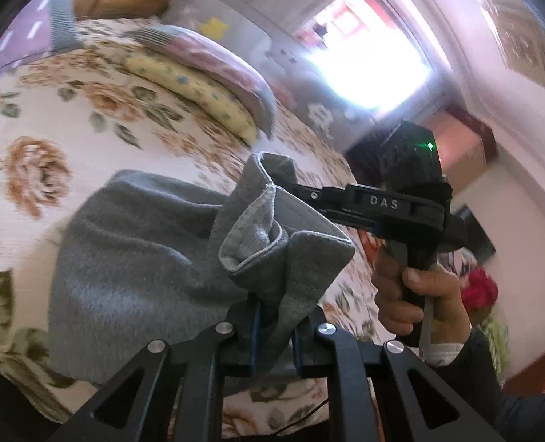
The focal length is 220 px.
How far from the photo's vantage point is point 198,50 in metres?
0.468

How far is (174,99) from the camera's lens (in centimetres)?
52.2

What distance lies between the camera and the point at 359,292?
588mm

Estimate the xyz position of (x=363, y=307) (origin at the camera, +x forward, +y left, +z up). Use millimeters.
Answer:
(549, -249, -236)

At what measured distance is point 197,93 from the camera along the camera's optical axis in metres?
0.525

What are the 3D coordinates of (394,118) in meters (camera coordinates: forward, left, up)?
(2.102, -1.383, 1.186)

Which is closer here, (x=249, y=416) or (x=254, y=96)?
(x=249, y=416)

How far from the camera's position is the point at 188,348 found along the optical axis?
0.065m

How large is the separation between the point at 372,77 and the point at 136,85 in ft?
7.717

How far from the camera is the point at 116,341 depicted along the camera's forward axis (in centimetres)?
11.4

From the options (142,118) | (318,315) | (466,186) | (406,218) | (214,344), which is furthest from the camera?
(466,186)

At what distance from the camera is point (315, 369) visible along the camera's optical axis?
63 mm

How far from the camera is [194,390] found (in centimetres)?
4.5

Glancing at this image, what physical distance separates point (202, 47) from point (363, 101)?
1.733m

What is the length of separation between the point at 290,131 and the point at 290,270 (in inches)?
47.00

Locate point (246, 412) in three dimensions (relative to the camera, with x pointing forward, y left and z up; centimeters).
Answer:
(21.0, 3.5, -24.8)

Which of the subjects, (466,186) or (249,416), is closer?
(249,416)

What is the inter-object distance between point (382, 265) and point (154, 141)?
0.441m

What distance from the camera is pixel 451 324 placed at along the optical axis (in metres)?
0.142

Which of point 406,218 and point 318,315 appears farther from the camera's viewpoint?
point 406,218

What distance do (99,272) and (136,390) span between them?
0.451ft

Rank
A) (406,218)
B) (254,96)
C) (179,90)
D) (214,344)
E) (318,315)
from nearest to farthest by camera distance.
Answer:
1. (214,344)
2. (318,315)
3. (406,218)
4. (179,90)
5. (254,96)

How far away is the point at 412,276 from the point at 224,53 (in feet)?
2.395
